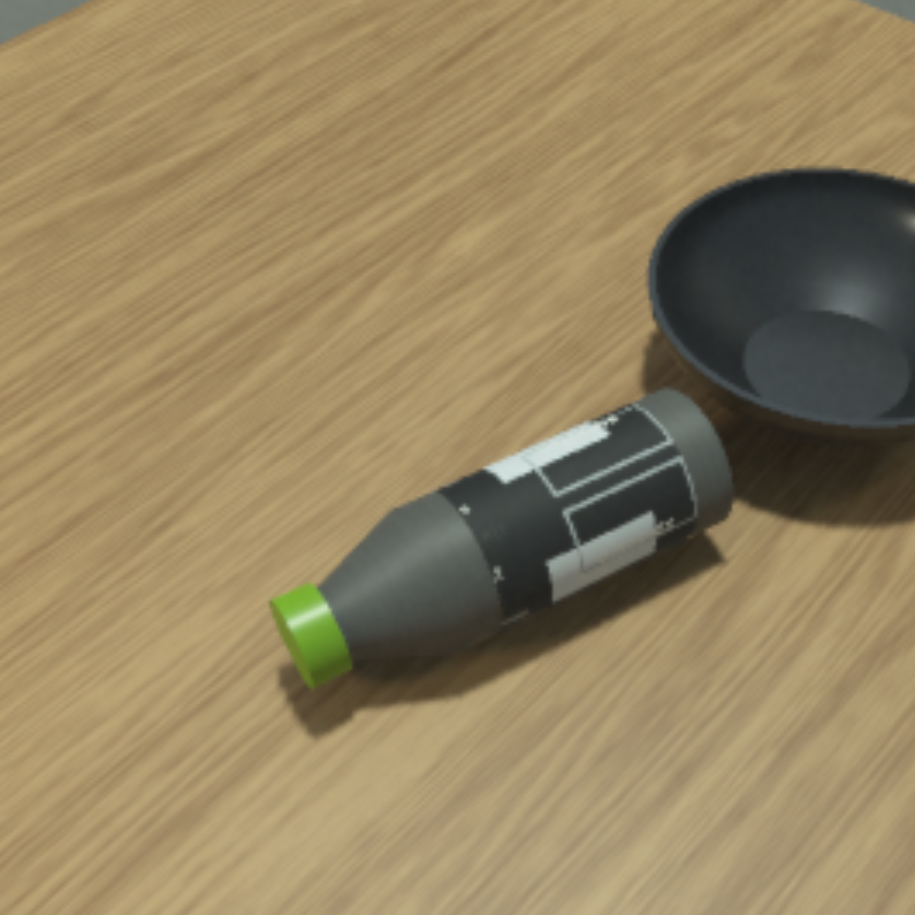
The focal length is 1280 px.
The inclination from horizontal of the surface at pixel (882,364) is 0 deg.
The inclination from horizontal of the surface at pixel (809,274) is 34 deg.
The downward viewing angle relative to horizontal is 47 deg.
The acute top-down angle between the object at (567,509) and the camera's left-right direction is 29 deg.
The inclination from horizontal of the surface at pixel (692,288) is 45 deg.
